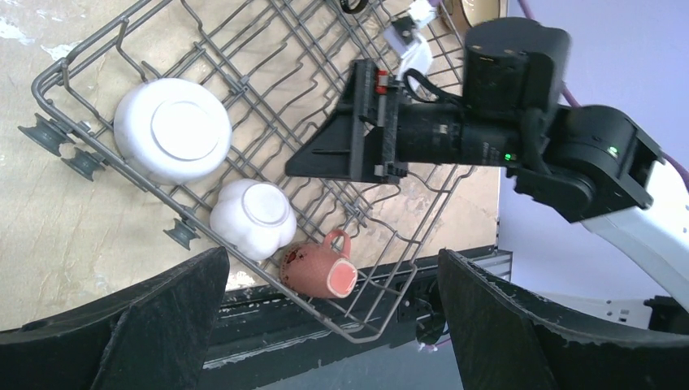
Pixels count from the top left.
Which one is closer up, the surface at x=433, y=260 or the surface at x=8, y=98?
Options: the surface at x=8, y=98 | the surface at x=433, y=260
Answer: the surface at x=8, y=98
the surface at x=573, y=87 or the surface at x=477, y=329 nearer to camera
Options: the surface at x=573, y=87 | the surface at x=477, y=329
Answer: the surface at x=477, y=329
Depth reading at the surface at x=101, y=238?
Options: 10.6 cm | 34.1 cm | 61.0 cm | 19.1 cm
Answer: 34.1 cm
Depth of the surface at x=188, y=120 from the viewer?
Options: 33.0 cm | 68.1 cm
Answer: 33.0 cm
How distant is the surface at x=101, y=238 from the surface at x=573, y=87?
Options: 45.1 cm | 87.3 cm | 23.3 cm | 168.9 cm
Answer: 87.3 cm
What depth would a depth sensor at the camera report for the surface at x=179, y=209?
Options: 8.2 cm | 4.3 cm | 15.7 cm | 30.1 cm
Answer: 30.1 cm
